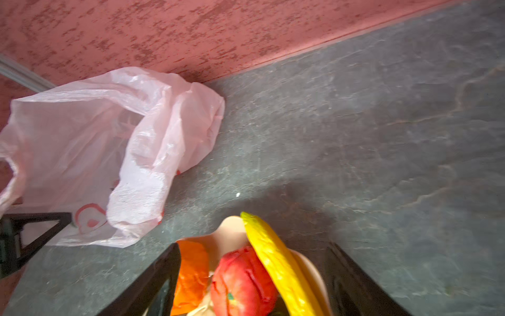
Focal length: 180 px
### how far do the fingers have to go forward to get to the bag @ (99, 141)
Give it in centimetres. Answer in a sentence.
Counting only the direction the gripper points, the bag @ (99, 141) is ahead of the jaw tips by 26.2 centimetres.

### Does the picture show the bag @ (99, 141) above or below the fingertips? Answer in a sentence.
The bag @ (99, 141) appears above the fingertips in the picture.

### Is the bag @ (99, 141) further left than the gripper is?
yes

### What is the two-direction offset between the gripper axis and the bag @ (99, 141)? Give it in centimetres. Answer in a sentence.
The alignment correction needed for the bag @ (99, 141) in the end effector's frame is 29.0 centimetres left and 4.8 centimetres down.

